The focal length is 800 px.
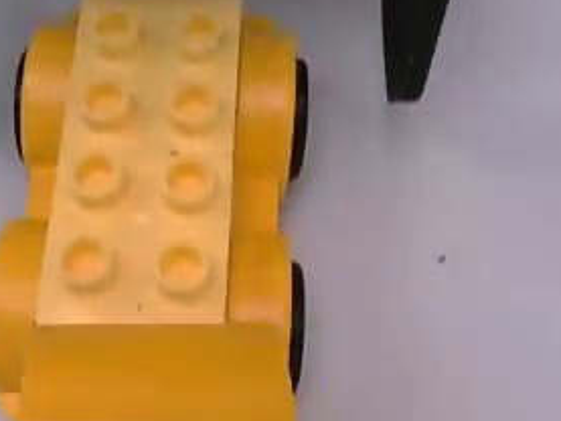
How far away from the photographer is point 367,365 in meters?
0.17

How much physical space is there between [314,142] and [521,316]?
2.34 inches

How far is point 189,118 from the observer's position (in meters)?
0.14

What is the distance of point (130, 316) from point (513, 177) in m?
0.10

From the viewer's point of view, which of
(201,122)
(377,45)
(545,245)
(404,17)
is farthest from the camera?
(377,45)

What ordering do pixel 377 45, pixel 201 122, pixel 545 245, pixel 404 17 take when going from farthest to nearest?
pixel 377 45 > pixel 545 245 > pixel 404 17 > pixel 201 122

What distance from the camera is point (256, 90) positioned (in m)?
0.16

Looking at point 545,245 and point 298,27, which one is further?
point 298,27

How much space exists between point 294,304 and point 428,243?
1.83 inches

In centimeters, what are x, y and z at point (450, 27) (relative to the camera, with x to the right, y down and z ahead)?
(4.1, -4.5, 20.9)

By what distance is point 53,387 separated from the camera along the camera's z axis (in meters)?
0.09

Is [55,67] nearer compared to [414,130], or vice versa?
[55,67]

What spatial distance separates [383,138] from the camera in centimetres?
19.3

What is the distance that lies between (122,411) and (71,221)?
0.05 m

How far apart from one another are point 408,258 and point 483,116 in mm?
42

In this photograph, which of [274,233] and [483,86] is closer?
[274,233]

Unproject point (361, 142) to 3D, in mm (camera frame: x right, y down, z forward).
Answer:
(18, -16, 192)

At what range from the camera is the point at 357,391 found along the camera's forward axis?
166mm

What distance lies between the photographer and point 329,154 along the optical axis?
190 millimetres

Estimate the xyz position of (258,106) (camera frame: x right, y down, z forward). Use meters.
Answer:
(-0.005, -0.020, 0.156)

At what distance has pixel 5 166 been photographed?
7.11 inches

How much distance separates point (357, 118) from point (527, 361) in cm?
6.6

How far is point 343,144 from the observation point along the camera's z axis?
19.1cm
